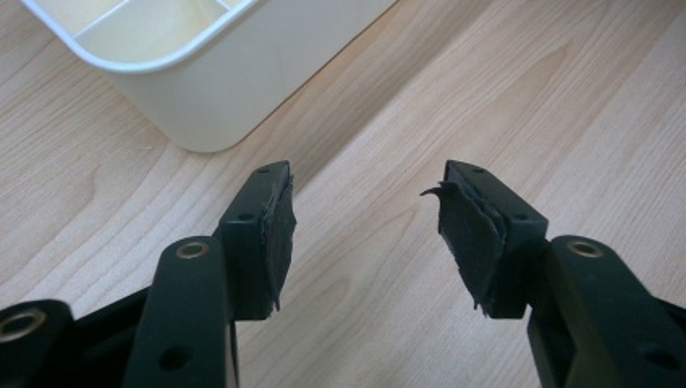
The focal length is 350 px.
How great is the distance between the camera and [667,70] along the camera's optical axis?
0.208m

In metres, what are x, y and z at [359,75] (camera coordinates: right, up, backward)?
(0.011, 0.068, -0.200)

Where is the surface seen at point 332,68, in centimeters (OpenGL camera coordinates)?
(-0.5, 7.2, -20.1)

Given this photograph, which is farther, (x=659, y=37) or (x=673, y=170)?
(x=659, y=37)

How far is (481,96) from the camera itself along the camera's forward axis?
198 millimetres

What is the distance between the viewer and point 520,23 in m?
0.216

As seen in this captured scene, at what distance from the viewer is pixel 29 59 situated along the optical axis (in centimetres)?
19.6

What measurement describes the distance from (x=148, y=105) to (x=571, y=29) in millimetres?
242

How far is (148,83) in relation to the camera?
11.4cm

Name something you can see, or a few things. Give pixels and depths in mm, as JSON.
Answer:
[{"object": "table", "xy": [518, 104], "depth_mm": 197}]

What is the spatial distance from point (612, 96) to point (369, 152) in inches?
5.78

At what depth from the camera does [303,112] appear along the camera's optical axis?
0.191 m

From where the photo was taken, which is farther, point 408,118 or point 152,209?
point 408,118

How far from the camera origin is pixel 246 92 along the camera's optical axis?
0.153 meters

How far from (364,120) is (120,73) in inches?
4.57

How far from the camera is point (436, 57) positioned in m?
0.206

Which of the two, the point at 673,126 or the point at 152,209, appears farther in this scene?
the point at 673,126

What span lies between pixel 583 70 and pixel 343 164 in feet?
0.510
